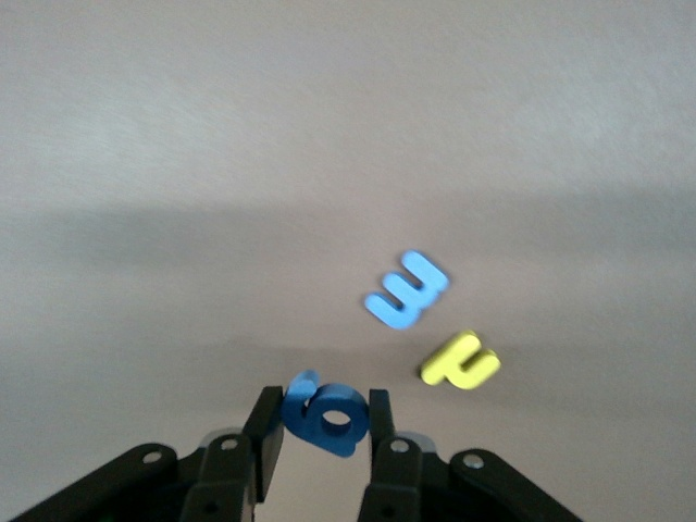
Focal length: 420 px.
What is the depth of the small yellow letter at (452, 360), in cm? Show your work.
True size ≈ 2.6 cm
Endpoints: (439, 346), (477, 385)
Apparent size = √((477 - 439)² + (385 - 346)²) = 54 px
Distance from the camera = focal length × true size / apparent size = 420 × 2.6 / 54 = 20.2 cm
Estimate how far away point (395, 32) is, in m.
0.183
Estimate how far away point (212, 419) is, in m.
0.232
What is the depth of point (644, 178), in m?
0.186
